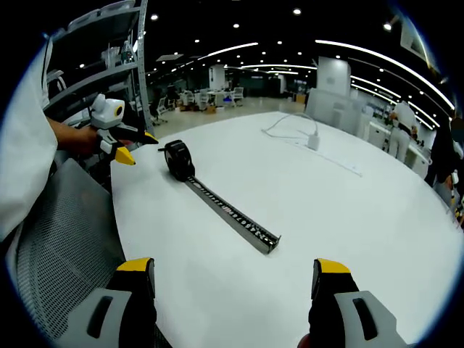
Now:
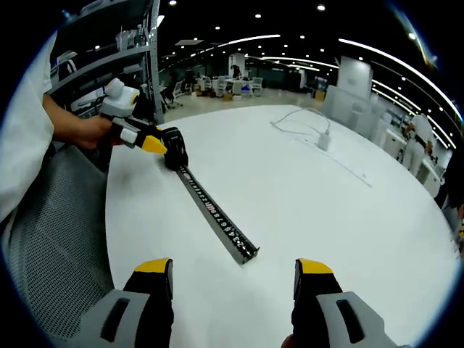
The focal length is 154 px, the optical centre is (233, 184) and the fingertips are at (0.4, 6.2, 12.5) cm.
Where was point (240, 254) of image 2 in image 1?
[264, 245]
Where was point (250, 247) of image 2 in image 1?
[271, 238]
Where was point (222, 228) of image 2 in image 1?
[243, 225]
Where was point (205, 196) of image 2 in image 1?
[219, 200]
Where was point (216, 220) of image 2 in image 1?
[236, 219]
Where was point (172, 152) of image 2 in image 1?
[179, 164]
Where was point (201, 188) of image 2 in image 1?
[214, 195]
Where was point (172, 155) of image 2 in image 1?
[180, 167]
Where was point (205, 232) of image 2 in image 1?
[226, 232]
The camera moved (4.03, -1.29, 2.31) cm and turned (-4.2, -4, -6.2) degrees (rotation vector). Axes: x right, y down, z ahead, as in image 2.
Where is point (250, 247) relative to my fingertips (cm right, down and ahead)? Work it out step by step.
Same point in image 1: (271, 238)
Lens distortion: too large to triangulate
Depth by eye ≈ 18.4 cm
Right of the camera ≈ 2.2 cm
Down from the camera ≈ 8.0 cm
Offset = (right, down, depth) - fingertips = (2.2, 8.0, 18.4) - (0.4, 6.2, 12.5) = (1.8, 1.8, 5.9) cm
Would closing now pinch that exact spot? no
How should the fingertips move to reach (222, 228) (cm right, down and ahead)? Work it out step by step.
Same point in image 1: (243, 225)
Lens distortion: small
Corrected for the turn = (243, 225) rotated by (4.2, 4, 6.2) degrees = (250, 215)
Parallax in x = 250 - 222 = 28 px
Pixels from centre = 250 - 233 = 17 px
Depth = (focal length × move right - pixels from centre × move ahead) / parallax = (154 × 4.03 - 17 × 2.31) / 28 = (620.62 - 39.27) / 28 = 581.35 / 28 = 20.8 cm
Right of the camera = (x - centre x) × depth / focal length = (222 - 233) × 20.8 / 154 = -1.5 cm
Down from the camera = (y - centre y) × depth / focal length = (228 - 184) × 20.8 / 154 = 5.9 cm
Offset = (right, down, depth) - fingertips = (-1.5, 5.9, 20.8) - (0.4, 6.2, 12.5) = (-1.9, -0.3, 8.3) cm
Would closing now pinch that exact spot? no
